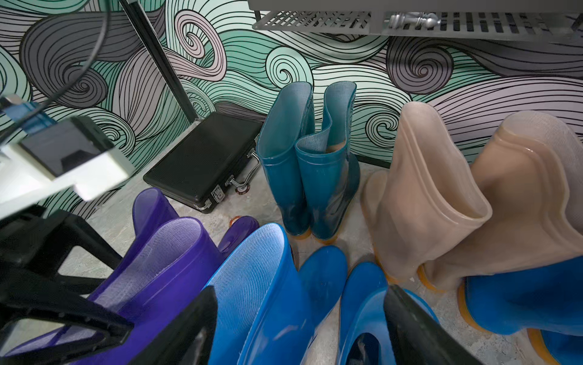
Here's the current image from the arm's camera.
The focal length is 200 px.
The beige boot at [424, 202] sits 18 cm from the gripper's fingertips.
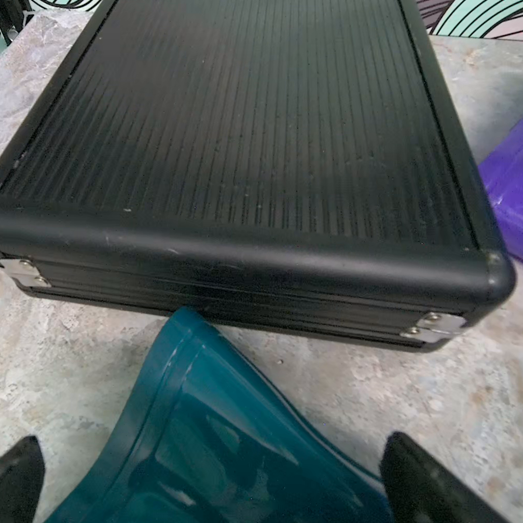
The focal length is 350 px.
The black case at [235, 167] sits 10 cm from the gripper's fingertips.
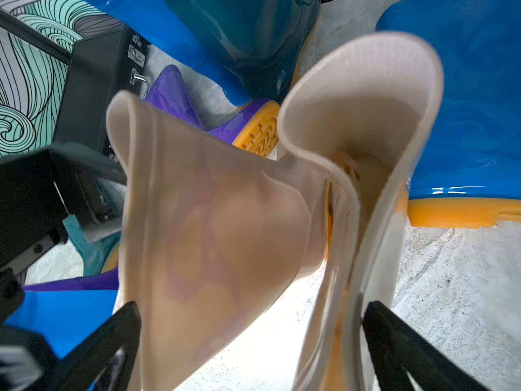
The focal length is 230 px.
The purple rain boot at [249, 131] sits 28 cm from the gripper's fingertips.
